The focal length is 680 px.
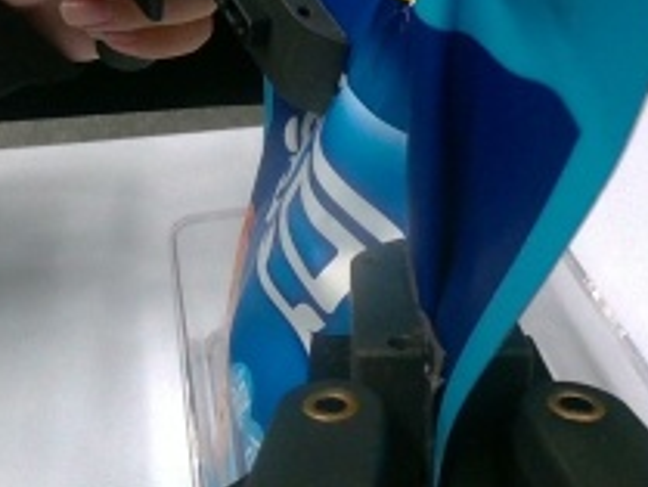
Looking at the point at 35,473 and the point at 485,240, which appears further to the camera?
the point at 35,473

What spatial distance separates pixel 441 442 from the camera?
0.08 meters

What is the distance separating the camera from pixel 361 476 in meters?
0.06

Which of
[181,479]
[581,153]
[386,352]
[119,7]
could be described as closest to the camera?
[581,153]

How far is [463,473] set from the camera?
0.08 m

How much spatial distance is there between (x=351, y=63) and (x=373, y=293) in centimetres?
7.0

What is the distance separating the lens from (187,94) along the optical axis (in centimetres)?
130.2

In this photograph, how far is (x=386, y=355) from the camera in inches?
3.07

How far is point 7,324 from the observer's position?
348 millimetres

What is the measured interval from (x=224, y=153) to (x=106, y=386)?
184mm

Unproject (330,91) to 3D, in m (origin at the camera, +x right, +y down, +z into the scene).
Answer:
(0.002, -0.034, 0.153)

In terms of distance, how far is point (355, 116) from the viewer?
141 millimetres

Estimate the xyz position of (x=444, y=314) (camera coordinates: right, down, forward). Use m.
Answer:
(0.015, 0.009, 0.082)

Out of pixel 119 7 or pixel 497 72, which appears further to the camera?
pixel 119 7

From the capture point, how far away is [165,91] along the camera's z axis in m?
1.29

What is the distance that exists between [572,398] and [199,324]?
0.877 feet

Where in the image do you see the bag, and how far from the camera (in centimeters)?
[466,131], 7.1 centimeters

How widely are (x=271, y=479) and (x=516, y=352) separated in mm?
36
